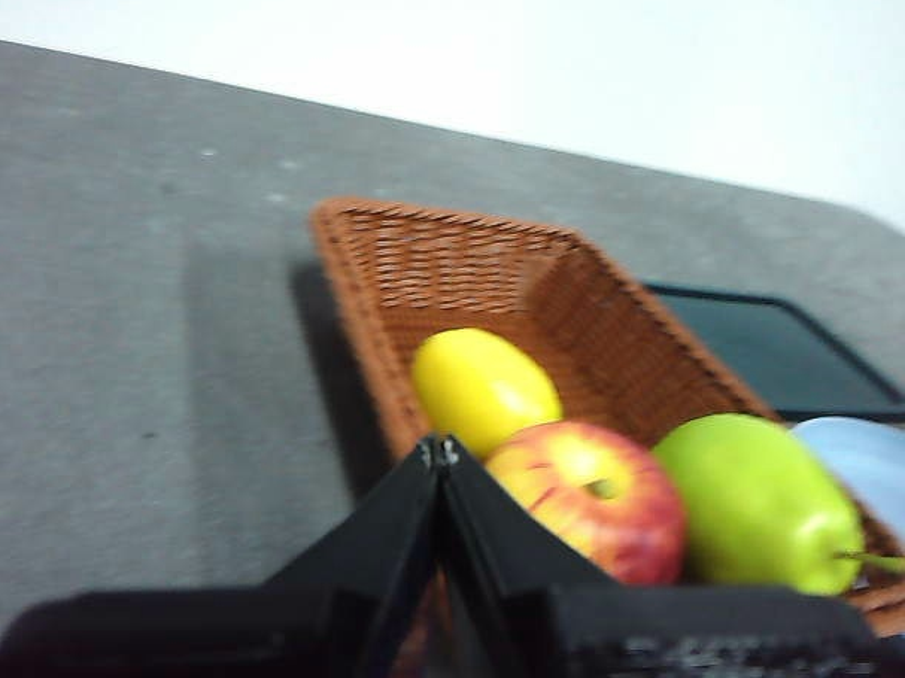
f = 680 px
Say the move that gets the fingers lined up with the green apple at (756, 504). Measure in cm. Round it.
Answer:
right by 11 / down by 7
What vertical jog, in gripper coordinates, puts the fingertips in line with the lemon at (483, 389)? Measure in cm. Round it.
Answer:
down by 5
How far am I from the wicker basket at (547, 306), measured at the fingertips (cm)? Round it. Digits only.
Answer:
34
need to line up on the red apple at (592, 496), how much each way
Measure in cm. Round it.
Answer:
right by 5 / down by 6
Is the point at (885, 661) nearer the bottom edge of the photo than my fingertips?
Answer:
yes
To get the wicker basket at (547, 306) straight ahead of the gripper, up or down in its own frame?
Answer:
down
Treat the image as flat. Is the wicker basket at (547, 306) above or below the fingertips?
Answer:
above
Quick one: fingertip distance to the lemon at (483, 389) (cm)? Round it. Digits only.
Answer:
16
